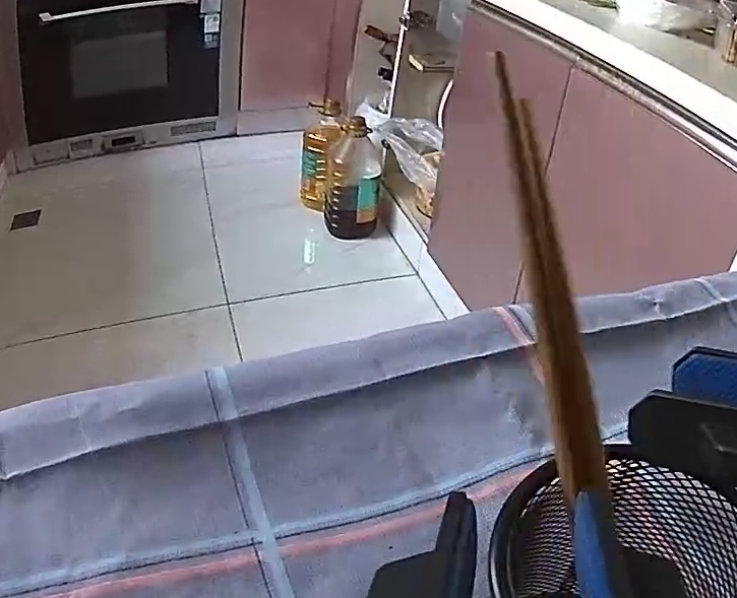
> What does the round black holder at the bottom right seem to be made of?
Black metal mesh
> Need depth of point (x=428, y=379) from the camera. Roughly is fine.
About 32cm.
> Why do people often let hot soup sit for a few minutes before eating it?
They let it cool so that it doesn't burn their mouth.
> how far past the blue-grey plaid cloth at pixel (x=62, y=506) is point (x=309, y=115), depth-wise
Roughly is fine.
About 216cm.
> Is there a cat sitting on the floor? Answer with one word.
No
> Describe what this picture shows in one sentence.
A gripper holds brown wooden sticks above a black mesh holder on a grey checked cloth, in a kitchen with pink cabinets and two large bottles on the tiled floor.
